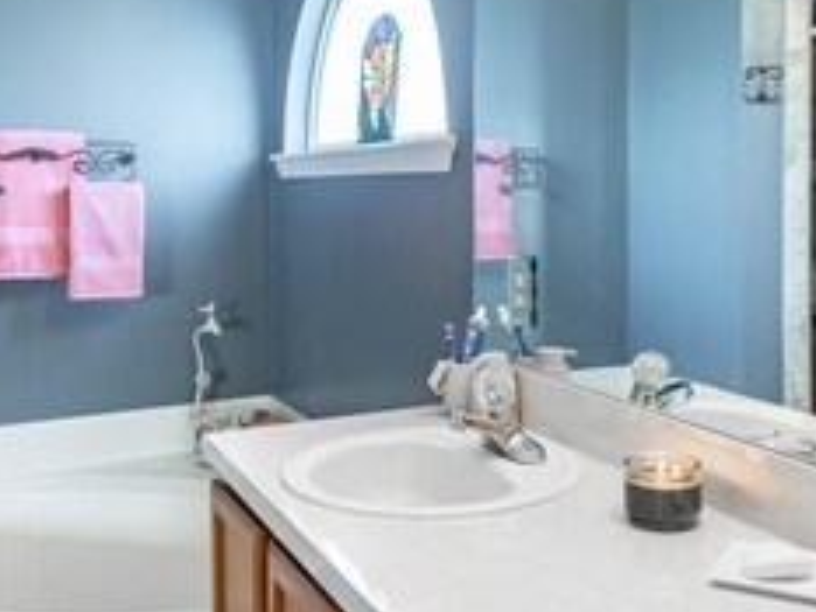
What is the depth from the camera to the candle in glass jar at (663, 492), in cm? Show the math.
Edge pixels: (663, 451), (663, 532)
Physical size across the view ~ 10.9 cm
Size in pixels = 532 - 451 = 81 px
Focal length ~ 960 px
Depth = focal length * physical size / size in pixels = 960 * 10.9 / 81 = 129.2 cm
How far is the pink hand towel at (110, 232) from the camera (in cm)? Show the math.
Edge pixels: (105, 181), (105, 301)
Physical size across the view ~ 36.1 cm
Size in pixels = 301 - 181 = 120 px
Depth = focal length * physical size / size in pixels = 960 * 36.1 / 120 = 288.8 cm
